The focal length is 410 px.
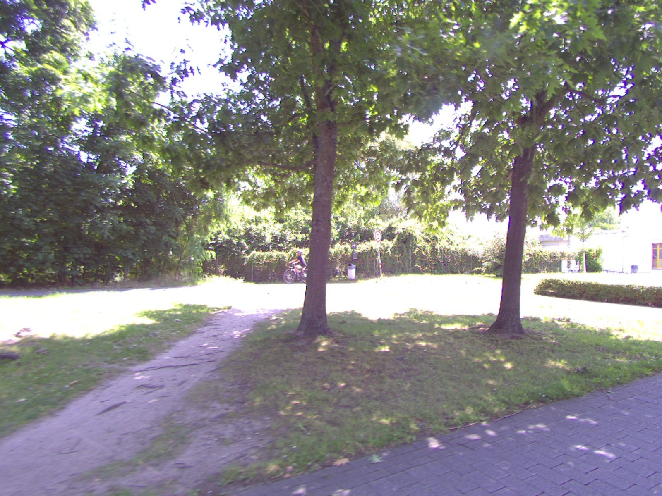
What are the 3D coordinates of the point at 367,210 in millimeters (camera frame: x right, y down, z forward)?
(2348, -2353, 26457)

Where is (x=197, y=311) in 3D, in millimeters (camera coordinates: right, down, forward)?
(-3084, 1403, 9433)

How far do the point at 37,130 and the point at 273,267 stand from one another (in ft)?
40.5

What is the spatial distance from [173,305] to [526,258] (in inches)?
1013

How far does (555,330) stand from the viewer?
7557 mm

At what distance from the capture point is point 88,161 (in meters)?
14.0

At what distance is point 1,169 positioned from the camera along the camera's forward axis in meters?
13.7

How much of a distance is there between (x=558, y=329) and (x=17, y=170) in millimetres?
15283

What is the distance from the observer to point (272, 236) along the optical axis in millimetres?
24426

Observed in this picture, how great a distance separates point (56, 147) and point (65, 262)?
3.67 m

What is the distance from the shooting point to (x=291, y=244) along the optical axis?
77.9 ft

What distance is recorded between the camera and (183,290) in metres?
12.5

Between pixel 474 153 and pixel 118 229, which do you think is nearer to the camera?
pixel 474 153

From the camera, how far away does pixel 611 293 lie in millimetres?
12963

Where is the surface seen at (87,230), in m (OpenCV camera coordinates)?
(-7.93, -0.56, 13.33)

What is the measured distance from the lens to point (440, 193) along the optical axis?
10.2 metres

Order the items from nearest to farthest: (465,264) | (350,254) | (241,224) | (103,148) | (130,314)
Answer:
1. (130,314)
2. (103,148)
3. (350,254)
4. (241,224)
5. (465,264)

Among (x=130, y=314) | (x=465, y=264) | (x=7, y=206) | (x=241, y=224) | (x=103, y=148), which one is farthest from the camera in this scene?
(x=465, y=264)

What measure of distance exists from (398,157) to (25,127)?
1105 centimetres

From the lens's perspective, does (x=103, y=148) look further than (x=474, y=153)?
Yes

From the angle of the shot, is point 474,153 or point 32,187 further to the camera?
point 32,187

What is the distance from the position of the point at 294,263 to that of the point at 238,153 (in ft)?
52.6

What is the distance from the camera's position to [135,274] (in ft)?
58.7
